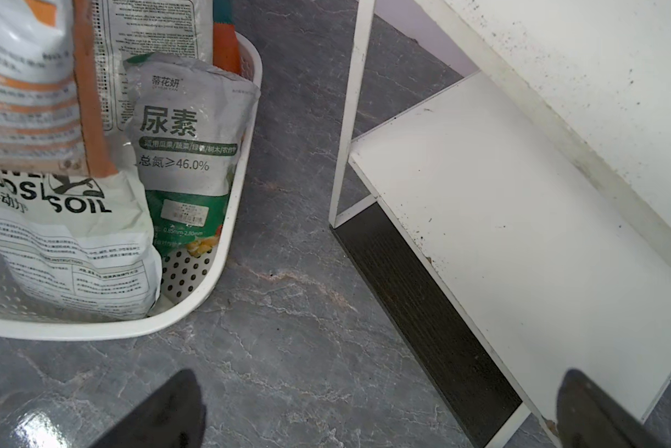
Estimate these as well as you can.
### The basket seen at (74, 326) right of the gripper? Reply YES or NO.
NO

### Say whether the small green-and-grey bag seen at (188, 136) is less than 13cm from the pincer tips. Reply YES or NO.
NO

### What's the camera's distance to the basket?
approximately 30cm

